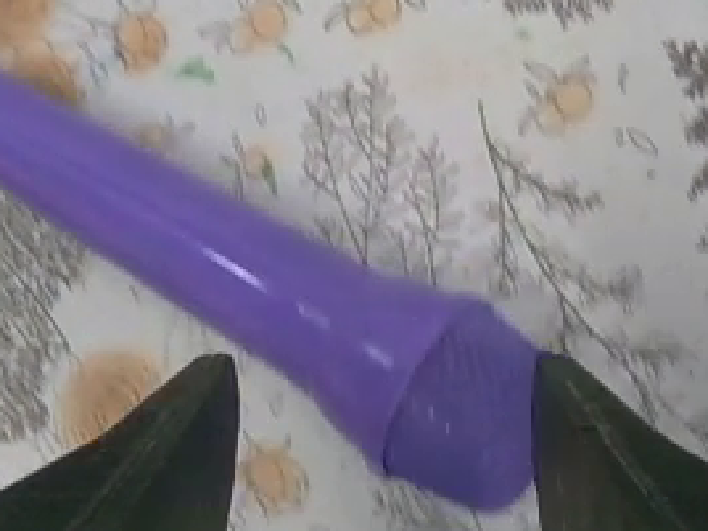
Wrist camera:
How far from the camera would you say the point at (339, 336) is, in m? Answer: 0.246
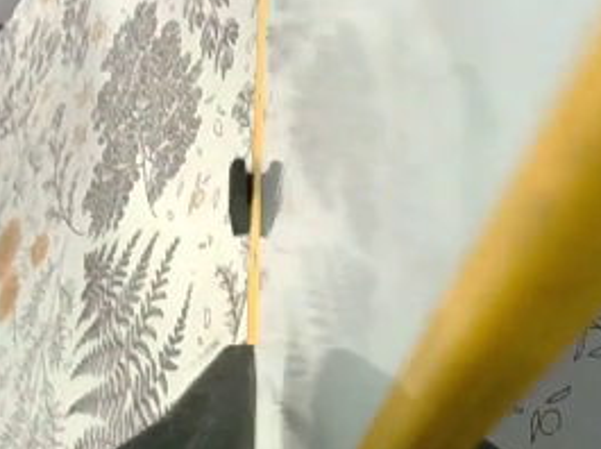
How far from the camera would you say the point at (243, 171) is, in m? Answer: 0.343
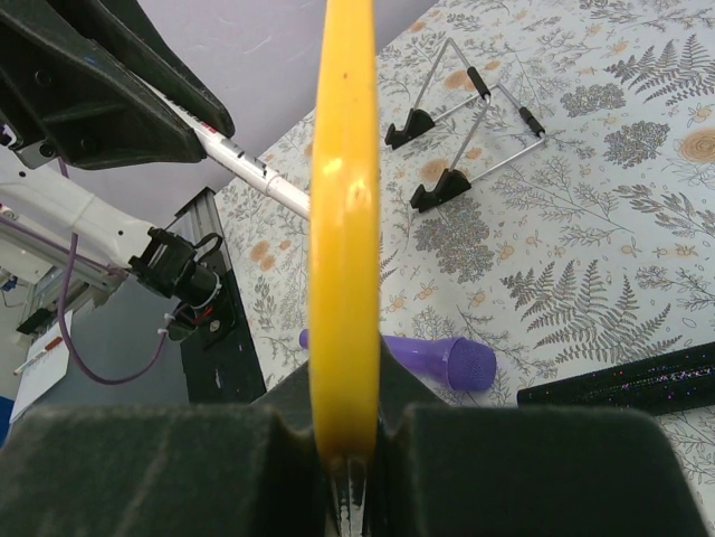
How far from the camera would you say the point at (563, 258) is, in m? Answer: 0.423
